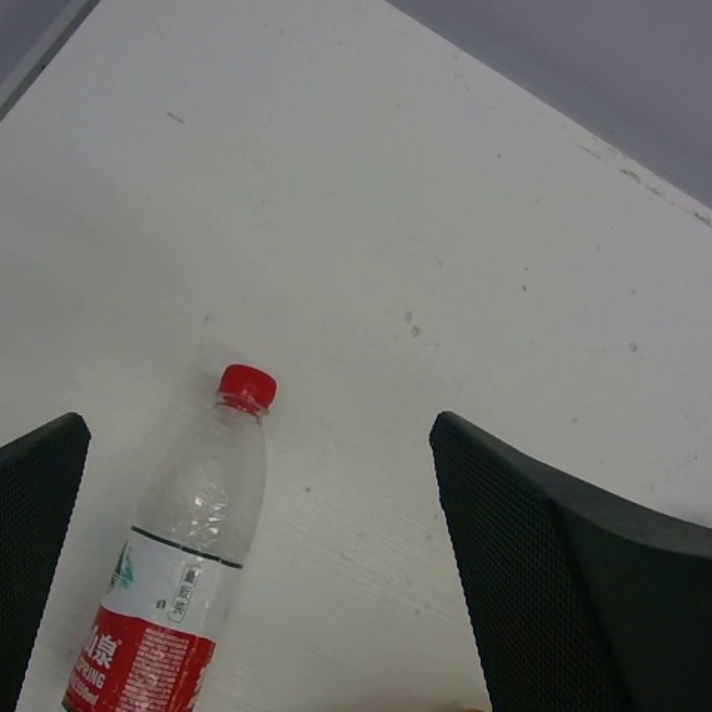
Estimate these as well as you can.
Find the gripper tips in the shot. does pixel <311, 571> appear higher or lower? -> Pixel <311, 571> is lower in the shot.
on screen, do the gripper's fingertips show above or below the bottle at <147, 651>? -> In the picture, the gripper's fingertips are above the bottle at <147, 651>.
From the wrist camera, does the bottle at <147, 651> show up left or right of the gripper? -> The answer is left.
